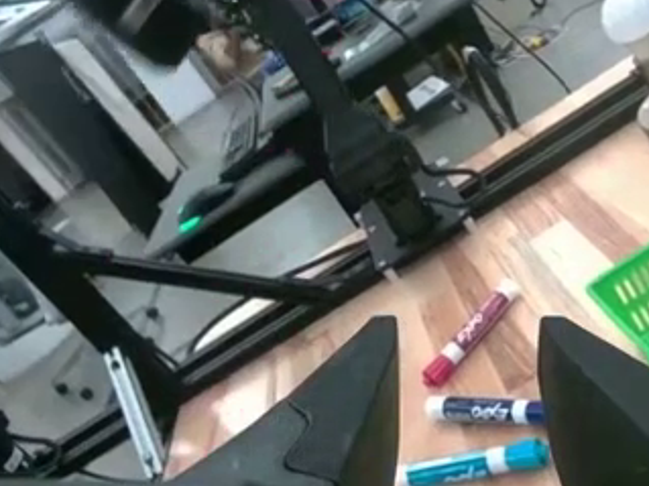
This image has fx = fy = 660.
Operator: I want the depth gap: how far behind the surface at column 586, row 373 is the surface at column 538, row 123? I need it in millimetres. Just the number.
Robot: 734
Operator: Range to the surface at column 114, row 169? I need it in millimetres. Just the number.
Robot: 4092
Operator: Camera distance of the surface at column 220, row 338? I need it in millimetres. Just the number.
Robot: 853
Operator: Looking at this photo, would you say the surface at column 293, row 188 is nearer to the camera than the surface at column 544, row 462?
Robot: Nope.
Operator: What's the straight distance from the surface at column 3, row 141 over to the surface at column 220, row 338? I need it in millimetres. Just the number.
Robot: 3832
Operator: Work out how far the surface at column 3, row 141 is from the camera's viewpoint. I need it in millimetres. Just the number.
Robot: 4169
